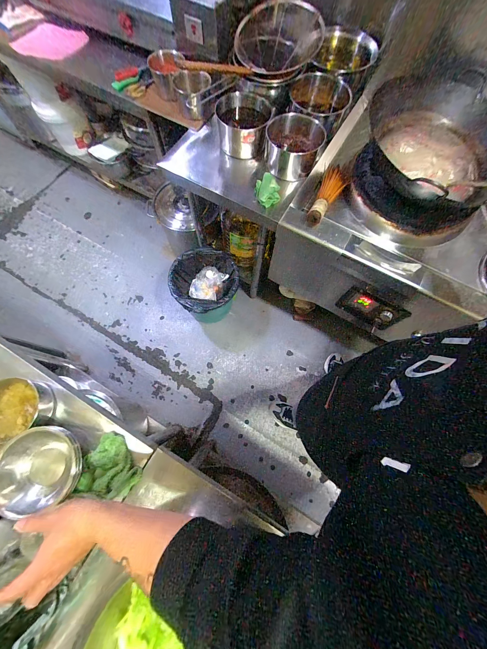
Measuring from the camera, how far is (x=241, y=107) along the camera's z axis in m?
0.909

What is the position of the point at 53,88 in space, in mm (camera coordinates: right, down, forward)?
(-1024, -1268, 1320)

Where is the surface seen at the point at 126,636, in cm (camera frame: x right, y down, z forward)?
(-21.3, 56.8, 44.6)

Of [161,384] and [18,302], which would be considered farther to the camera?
[18,302]

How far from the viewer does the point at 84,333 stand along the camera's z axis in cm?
144.1

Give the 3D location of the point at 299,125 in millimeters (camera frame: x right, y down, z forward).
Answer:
(189, -673, 832)

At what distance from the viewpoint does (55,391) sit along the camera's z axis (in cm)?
65.1

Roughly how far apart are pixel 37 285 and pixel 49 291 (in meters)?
0.094

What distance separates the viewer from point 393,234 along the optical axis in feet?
2.686

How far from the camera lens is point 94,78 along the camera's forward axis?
1.051 m

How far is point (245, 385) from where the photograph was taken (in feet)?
4.572

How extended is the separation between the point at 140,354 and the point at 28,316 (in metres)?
0.688

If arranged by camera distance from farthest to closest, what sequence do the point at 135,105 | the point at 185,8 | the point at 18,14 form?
the point at 18,14 > the point at 135,105 > the point at 185,8

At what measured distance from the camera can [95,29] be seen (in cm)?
104.7

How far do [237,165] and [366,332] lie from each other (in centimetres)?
87.2

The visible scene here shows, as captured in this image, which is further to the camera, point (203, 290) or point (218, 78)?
point (203, 290)

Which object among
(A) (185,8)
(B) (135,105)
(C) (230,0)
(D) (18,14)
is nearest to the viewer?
(C) (230,0)

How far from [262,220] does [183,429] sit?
1.062m

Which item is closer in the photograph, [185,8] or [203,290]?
[185,8]

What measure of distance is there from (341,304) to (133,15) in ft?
4.388

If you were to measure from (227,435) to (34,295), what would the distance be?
150.6cm

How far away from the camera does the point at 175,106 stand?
0.929 meters

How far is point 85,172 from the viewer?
178.8cm
